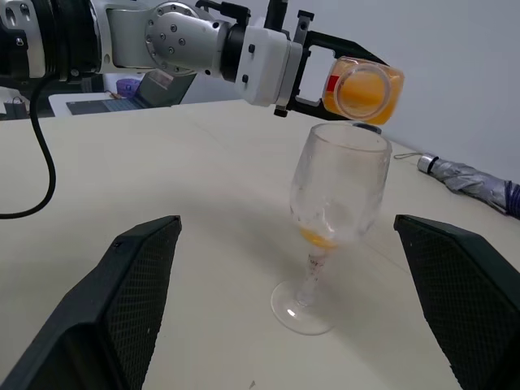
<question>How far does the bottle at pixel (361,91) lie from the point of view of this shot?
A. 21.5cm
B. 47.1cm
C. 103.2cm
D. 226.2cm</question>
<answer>A. 21.5cm</answer>
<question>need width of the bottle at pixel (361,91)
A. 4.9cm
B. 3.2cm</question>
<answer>A. 4.9cm</answer>
